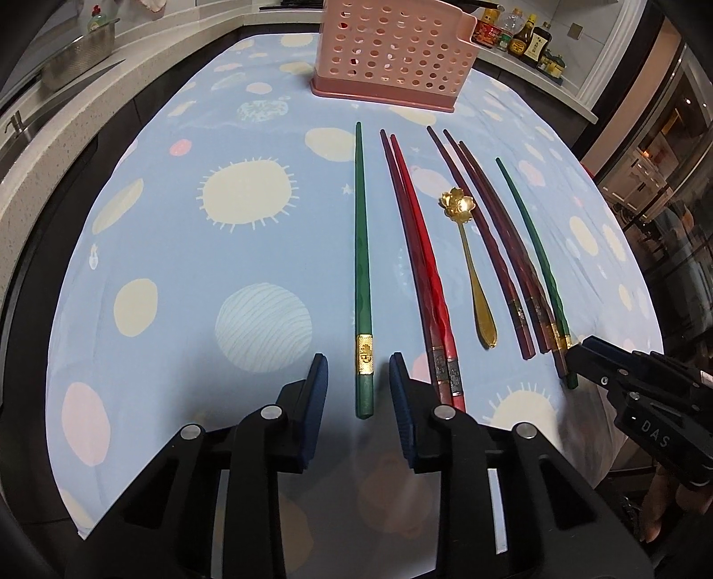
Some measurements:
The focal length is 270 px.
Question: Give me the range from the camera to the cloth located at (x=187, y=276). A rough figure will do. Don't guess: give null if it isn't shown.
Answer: Maybe 5 inches.

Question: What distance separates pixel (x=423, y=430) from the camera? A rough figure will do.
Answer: It's about 3 inches away.

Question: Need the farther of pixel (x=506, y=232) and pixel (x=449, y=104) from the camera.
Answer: Pixel (x=449, y=104) sits farther back.

